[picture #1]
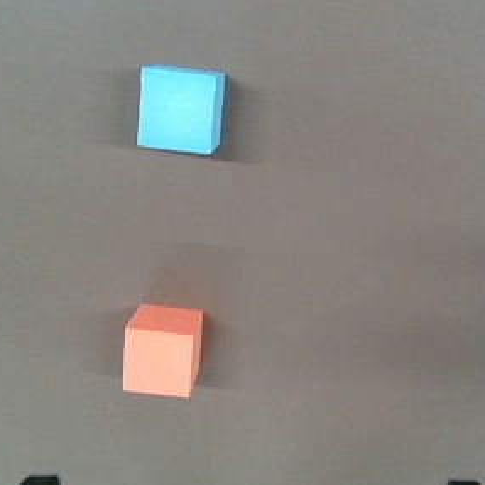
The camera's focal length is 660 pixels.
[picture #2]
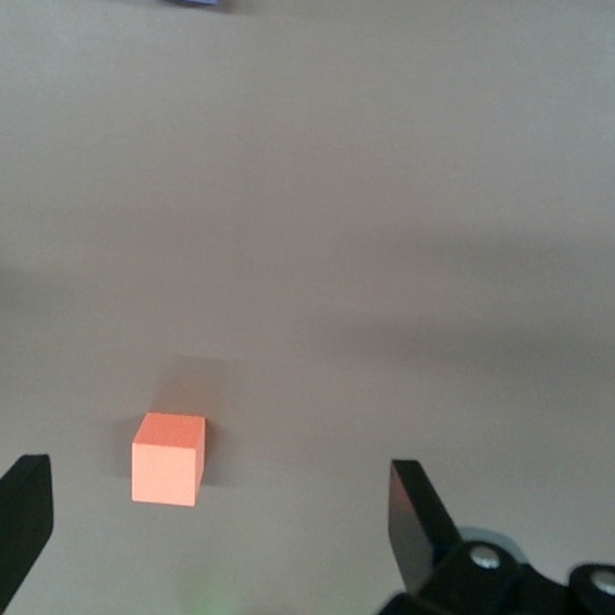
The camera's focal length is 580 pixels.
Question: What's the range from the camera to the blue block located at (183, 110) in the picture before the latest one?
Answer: That's 20.3 inches.

